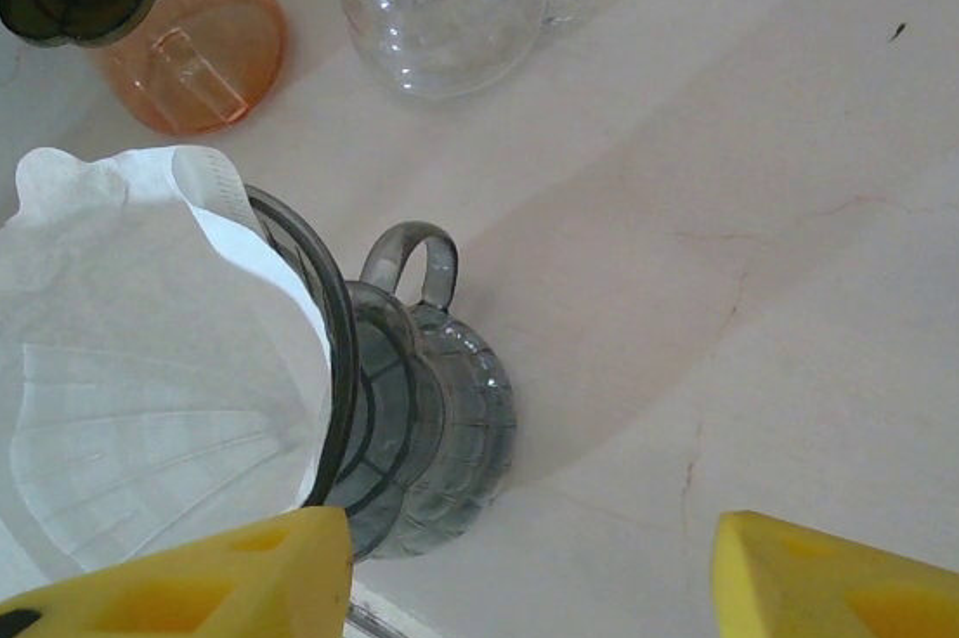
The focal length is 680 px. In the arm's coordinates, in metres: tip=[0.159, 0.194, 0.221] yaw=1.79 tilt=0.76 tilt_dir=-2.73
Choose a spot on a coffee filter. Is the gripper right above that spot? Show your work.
Coffee filter: at (136, 371)
Going straight down, the gripper lands at: (615, 512)
Offset right in the picture ≈ -0.126 m
Offset up in the picture ≈ 0.038 m
Picture right, in the arm's axes = (cos(yaw), sin(yaw)) = (cos(1.79), sin(1.79)) = (-0.217, 0.976)
Picture up, in the arm's axes = (-sin(yaw), cos(yaw)) = (-0.976, -0.217)
Move = offset right · picture right + offset up · picture up = -0.126 · (-0.217, 0.976) + 0.038 · (-0.976, -0.217) = (-0.010, -0.131) m
New position = tip + move = (0.159, 0.194) + (-0.010, -0.131) = (0.149, 0.063) m
Length of the move = √((-0.010)² + (-0.131)²) = 0.131 m
Lined up (within 0.02 m)? 0.131 ≥ 0.02, so no
